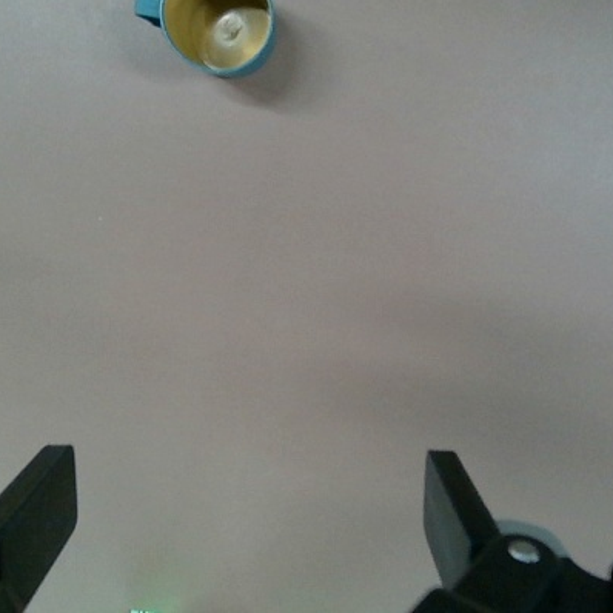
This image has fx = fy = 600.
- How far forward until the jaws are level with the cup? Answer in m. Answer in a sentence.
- The axial distance from the jaws to the cup is 0.383 metres.
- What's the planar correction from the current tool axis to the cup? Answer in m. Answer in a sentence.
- In its own frame, the gripper should go toward the cup by 0.055 metres to the left and 0.221 metres up.
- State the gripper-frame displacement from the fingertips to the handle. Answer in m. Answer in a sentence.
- Relative to the jaws and in their own frame, the handle is 0.096 metres to the left, 0.209 metres up and 0.307 metres forward.
